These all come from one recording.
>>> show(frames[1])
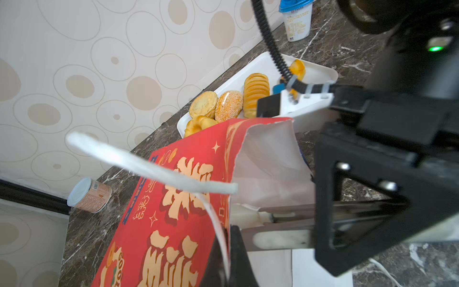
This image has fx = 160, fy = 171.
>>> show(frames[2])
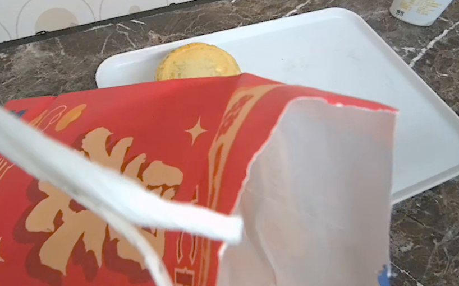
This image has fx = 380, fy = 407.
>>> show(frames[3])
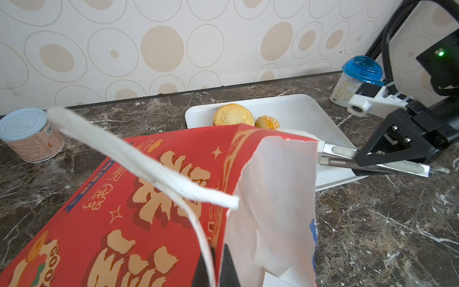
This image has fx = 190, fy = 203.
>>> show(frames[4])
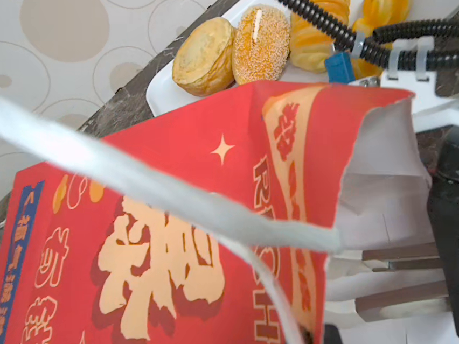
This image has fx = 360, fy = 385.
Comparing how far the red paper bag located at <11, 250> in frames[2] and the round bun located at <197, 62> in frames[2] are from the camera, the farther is the round bun.
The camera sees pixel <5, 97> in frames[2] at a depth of 0.39 metres.
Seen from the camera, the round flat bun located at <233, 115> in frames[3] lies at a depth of 0.42 metres.
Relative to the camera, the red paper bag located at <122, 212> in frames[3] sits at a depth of 0.15 metres.
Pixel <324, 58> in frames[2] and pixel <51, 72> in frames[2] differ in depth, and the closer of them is pixel <51, 72> in frames[2].
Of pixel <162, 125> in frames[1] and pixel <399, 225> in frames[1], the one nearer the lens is pixel <399, 225> in frames[1].
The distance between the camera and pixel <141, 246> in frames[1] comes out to 0.14 metres.
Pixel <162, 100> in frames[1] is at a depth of 0.57 metres.
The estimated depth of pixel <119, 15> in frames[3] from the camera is 0.38 metres.
